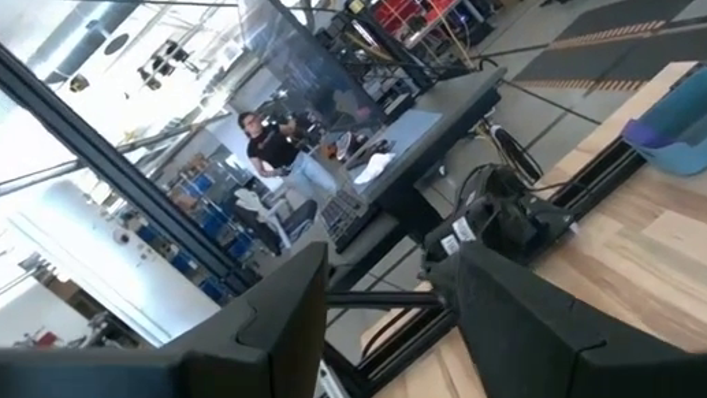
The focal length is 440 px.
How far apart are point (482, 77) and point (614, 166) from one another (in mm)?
553

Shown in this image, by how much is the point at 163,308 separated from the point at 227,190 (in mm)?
1306

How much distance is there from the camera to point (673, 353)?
59mm

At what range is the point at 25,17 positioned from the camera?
331.7 cm

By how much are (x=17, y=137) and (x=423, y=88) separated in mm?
3603

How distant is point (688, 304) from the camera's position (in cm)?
44.9

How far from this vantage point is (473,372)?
602 millimetres

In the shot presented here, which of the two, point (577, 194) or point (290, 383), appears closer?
point (290, 383)

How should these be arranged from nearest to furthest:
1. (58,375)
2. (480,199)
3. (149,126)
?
(58,375)
(480,199)
(149,126)

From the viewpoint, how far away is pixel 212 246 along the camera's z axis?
2.153 ft

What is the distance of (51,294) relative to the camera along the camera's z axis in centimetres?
436.5

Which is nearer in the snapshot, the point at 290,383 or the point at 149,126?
the point at 290,383

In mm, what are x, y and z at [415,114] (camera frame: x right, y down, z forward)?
(194, -268, 1400)

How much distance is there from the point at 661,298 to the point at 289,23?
736 mm

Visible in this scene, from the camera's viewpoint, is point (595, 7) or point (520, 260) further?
point (595, 7)

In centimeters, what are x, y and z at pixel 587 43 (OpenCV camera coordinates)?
(211.3, -141.0, 396.8)

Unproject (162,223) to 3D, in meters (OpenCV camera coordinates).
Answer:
(-0.273, 0.035, 0.633)

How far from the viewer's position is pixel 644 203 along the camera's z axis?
23.63 inches

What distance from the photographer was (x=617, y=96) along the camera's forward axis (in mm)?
2882

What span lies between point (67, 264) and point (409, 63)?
12.007 ft

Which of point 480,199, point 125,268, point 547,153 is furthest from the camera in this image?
point 125,268

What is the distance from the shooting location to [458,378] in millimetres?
615
